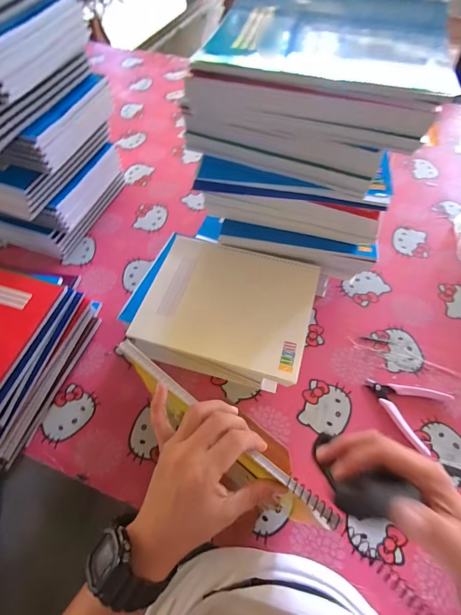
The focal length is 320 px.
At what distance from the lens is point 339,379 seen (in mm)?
512

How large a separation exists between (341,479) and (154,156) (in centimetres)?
84.3

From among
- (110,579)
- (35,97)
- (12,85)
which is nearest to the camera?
(110,579)

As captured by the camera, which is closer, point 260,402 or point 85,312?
point 260,402

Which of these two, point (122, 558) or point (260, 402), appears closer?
point (122, 558)

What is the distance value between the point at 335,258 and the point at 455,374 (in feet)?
0.874

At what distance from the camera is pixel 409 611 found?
37.3 centimetres

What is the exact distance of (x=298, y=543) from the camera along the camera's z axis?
0.408 metres

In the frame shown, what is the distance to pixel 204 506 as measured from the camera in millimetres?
240

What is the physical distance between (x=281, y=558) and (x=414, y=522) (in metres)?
0.233

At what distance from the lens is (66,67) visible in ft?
1.633

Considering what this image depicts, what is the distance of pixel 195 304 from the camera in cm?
49.8

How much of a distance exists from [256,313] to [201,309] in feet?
0.282

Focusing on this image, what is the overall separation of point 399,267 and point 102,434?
60.3 cm

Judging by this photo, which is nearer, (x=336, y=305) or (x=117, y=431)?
(x=117, y=431)

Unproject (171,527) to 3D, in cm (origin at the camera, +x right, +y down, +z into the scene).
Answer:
(-4.5, 16.6, 24.0)

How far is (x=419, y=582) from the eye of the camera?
38.5 cm

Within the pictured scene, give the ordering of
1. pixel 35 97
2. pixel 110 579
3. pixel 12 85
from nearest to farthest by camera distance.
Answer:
pixel 110 579 → pixel 12 85 → pixel 35 97

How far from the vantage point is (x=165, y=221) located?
0.703m

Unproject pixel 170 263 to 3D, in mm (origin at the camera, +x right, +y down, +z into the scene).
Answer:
(-99, -72, 524)

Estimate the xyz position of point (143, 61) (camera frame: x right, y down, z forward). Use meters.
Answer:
(-0.297, -0.838, 1.091)

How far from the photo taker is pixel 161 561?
0.798 ft

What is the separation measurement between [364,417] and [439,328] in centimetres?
22.1
